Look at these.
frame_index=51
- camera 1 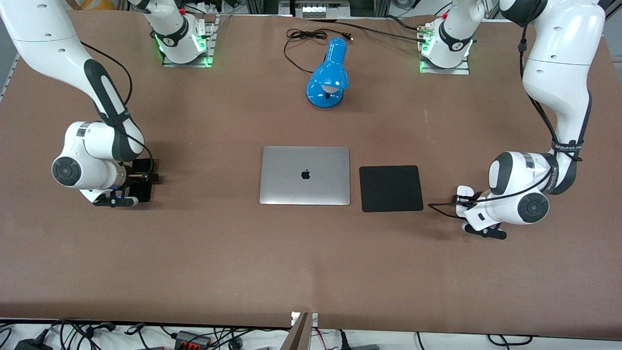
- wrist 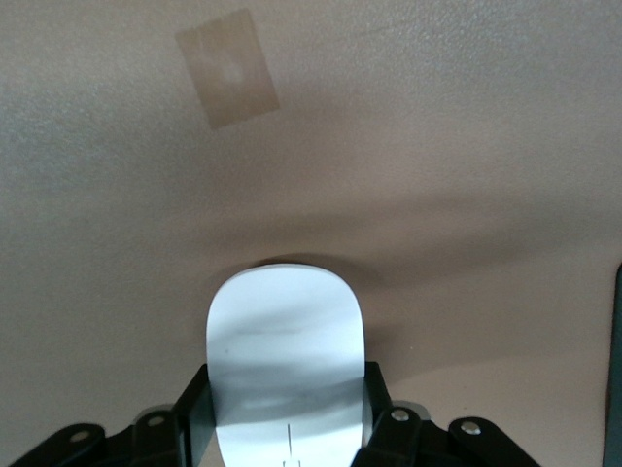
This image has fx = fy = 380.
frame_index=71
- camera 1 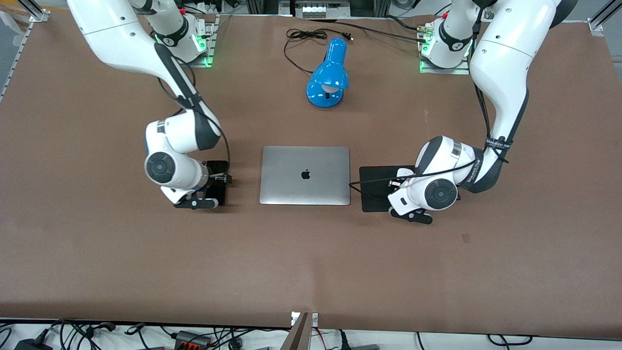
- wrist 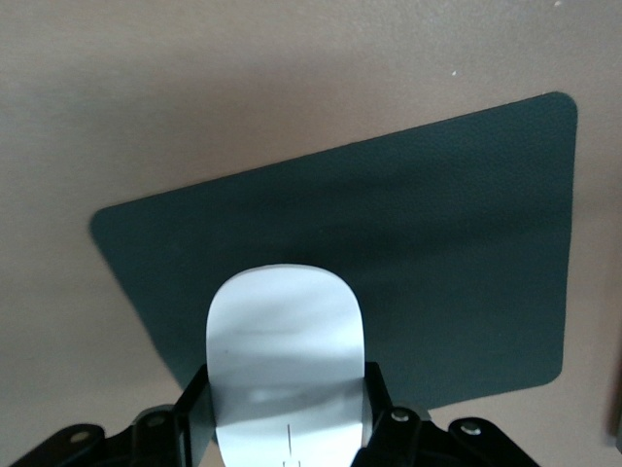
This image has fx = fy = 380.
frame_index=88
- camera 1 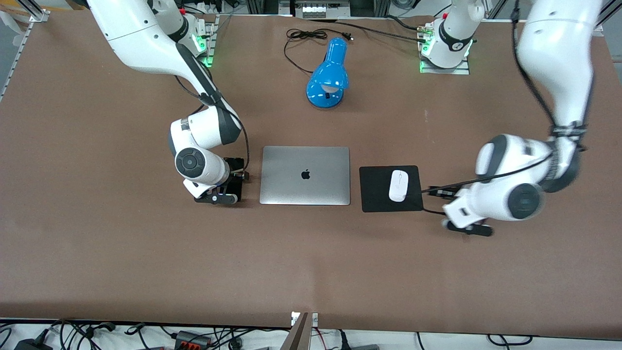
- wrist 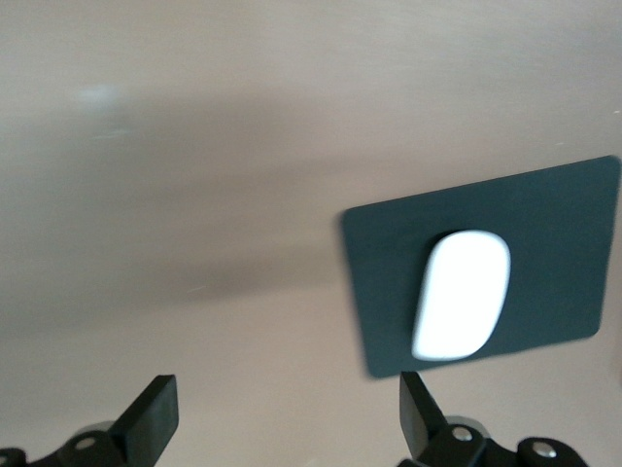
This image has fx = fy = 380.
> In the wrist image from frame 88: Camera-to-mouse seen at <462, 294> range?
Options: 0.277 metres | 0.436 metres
0.277 metres
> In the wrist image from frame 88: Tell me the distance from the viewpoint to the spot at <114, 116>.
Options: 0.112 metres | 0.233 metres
0.233 metres
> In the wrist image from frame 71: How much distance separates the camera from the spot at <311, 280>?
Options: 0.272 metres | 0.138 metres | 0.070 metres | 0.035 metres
0.138 metres
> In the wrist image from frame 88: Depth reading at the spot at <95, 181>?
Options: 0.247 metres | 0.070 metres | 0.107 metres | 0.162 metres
0.247 metres
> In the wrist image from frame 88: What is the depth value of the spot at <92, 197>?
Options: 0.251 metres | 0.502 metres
0.251 metres
